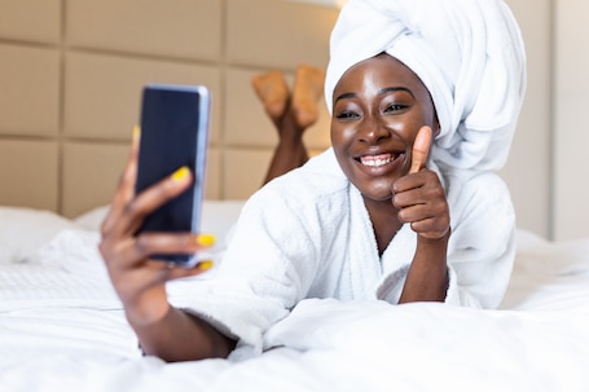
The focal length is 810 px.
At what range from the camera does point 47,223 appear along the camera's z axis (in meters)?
2.13

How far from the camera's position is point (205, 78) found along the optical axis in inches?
110

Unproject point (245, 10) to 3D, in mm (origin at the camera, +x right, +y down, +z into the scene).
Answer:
(-175, -658, 2870)

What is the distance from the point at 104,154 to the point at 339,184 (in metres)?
1.57

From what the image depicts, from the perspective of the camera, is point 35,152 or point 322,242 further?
point 35,152

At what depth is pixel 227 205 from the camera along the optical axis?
96.7 inches

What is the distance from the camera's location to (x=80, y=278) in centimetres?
154

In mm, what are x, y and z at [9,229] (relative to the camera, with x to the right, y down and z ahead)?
(-715, 84, 2047)

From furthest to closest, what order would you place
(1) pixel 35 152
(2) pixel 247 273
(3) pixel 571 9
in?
(3) pixel 571 9, (1) pixel 35 152, (2) pixel 247 273

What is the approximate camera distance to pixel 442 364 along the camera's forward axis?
2.44 ft

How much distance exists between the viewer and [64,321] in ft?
3.59

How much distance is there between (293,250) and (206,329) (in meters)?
0.21

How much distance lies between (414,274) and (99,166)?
1.71 meters

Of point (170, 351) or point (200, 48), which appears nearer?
point (170, 351)

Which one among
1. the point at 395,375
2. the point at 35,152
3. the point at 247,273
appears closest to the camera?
the point at 395,375

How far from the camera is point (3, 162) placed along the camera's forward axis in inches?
96.2

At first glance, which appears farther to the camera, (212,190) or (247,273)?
(212,190)

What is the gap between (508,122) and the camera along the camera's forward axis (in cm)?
116

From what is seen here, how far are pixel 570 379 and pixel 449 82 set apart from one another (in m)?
0.54

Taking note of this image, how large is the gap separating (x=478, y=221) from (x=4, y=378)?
0.77 meters

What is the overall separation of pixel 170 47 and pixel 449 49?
5.69ft

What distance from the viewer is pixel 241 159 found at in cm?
287

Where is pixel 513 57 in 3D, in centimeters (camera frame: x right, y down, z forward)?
(31, -20, 115)
